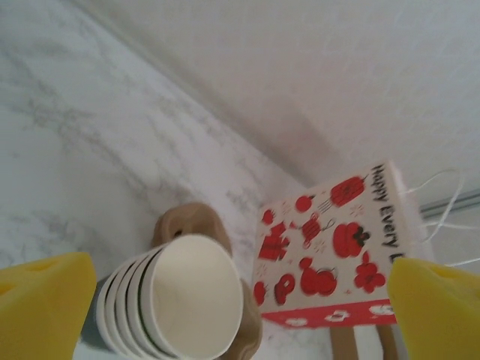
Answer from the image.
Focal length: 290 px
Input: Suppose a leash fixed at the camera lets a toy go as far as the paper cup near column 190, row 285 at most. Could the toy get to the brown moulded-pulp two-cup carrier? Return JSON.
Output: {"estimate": "no"}
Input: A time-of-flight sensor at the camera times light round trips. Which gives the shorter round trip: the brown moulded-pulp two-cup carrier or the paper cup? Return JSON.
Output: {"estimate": "the paper cup"}
